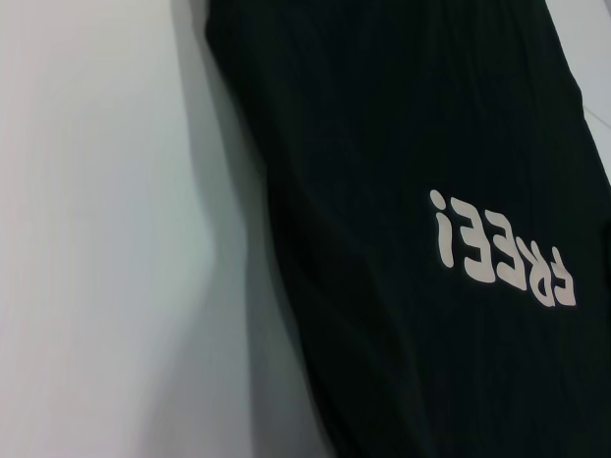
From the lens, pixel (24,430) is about 6.1 in away.
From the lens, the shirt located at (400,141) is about 13.6 in away.
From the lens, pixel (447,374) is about 11.4 in away.
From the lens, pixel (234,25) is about 10.2 in away.
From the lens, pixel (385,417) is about 8.8 in away.
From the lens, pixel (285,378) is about 8.8 in away.
